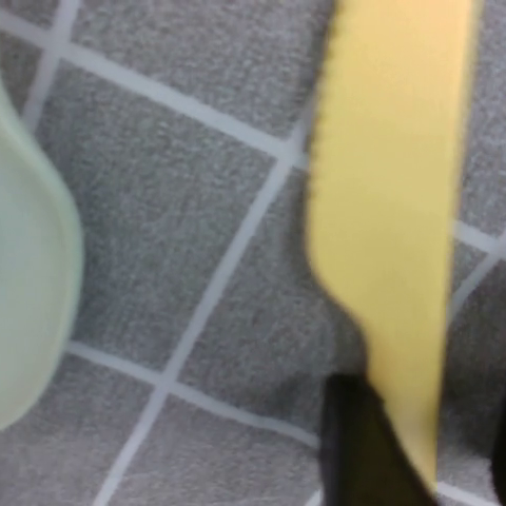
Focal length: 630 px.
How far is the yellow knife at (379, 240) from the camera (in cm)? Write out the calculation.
Actual size ≈ 2.3 cm
Edges: (305, 233), (452, 247)
Size in pixels = √((452 - 305)² + (247 - 233)²) = 148 px
Depth = focal length × actual size / size in pixels = 630 × 2.3 / 148 = 9.8 cm
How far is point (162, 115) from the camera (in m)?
0.10
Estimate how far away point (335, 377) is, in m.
0.11
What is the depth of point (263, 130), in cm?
10.2
